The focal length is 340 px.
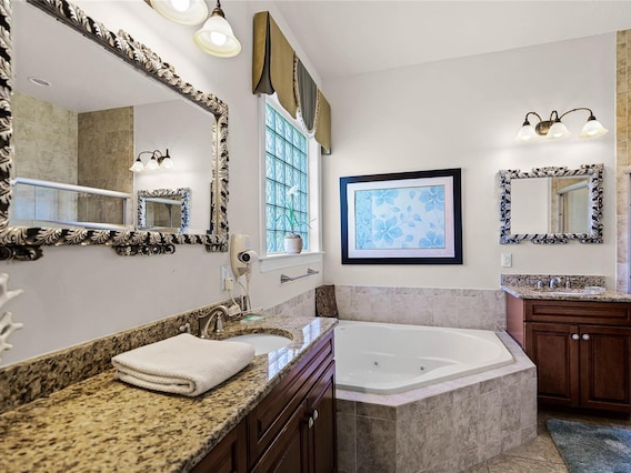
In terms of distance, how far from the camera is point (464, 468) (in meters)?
1.93

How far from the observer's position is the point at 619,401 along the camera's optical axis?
234cm

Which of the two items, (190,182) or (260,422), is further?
(190,182)

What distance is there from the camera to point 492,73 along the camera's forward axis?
3028 mm

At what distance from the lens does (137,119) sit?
1242mm

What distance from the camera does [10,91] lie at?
2.75 ft

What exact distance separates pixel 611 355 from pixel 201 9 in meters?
3.20

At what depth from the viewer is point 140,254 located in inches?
48.9

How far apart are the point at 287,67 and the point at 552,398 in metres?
3.06

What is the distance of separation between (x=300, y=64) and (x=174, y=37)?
1.42 meters

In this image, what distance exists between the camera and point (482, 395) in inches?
77.8

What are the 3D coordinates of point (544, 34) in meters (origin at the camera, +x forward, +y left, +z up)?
(2.78, -1.89, 1.66)

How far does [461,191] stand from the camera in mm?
3083

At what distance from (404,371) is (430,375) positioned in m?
0.93

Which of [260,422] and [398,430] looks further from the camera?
[398,430]

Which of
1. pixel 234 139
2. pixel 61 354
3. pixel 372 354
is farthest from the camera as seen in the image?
pixel 372 354

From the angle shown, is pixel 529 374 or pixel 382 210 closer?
pixel 529 374

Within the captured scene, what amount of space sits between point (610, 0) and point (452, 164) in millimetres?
1488

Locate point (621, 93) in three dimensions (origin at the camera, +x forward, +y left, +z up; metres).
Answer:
(2.76, -2.51, 1.17)

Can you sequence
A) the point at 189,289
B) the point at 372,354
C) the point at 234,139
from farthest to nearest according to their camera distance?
1. the point at 372,354
2. the point at 234,139
3. the point at 189,289

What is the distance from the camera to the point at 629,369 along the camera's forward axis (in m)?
2.32

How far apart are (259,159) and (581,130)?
2655 mm

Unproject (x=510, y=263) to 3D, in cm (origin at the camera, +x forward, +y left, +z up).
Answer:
(297, -171, -24)
